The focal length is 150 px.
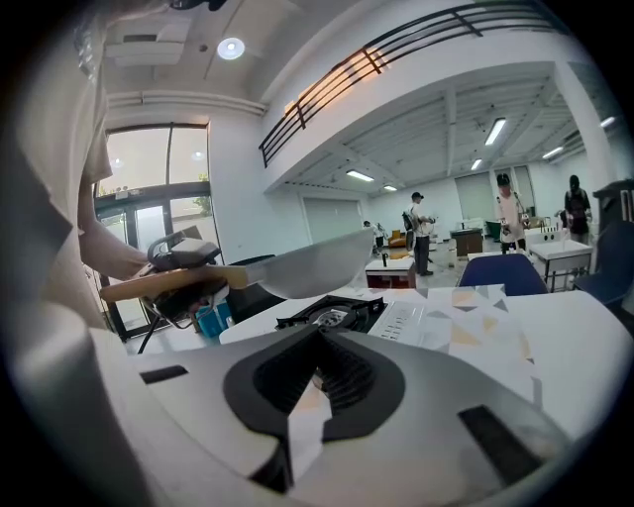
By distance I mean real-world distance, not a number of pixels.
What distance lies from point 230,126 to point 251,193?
202.2 cm

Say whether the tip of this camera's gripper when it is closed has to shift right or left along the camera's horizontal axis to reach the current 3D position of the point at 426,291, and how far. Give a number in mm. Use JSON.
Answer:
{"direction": "right", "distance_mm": 415}

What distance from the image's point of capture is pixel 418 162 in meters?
3.525

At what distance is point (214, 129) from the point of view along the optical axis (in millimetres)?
2646

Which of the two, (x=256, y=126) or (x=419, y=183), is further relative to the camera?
(x=419, y=183)

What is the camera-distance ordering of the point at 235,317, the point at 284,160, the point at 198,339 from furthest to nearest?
1. the point at 284,160
2. the point at 198,339
3. the point at 235,317

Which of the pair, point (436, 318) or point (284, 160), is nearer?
point (436, 318)

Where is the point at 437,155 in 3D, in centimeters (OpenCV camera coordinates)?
(323.4, -258.7, 301.8)

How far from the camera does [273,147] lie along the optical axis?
3.120 meters

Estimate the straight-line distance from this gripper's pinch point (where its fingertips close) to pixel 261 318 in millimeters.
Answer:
594

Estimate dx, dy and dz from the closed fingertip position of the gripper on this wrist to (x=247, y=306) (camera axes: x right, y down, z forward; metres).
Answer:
(-0.481, 0.328, 0.831)

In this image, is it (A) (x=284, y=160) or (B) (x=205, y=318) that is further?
(A) (x=284, y=160)

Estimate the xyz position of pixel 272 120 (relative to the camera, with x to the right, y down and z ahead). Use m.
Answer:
(-1.162, -3.355, 3.030)

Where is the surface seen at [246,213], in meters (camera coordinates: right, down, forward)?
(-1.684, -0.880, 3.250)

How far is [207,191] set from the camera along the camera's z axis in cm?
280.3

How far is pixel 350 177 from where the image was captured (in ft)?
14.510

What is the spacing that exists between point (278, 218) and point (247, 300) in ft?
10.397

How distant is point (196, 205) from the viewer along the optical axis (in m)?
2.687

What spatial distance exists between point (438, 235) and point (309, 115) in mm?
5868

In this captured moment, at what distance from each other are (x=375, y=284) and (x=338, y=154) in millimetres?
2491

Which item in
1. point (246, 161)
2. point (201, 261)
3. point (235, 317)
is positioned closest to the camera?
point (201, 261)

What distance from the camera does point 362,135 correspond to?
2262mm

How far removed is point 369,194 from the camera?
260.26 inches

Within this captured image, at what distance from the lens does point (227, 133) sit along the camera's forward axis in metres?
2.862

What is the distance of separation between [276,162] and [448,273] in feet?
14.331

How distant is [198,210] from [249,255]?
1545 millimetres

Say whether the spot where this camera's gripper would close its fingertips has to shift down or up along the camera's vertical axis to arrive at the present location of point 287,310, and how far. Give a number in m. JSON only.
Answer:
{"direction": "down", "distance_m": 0.210}
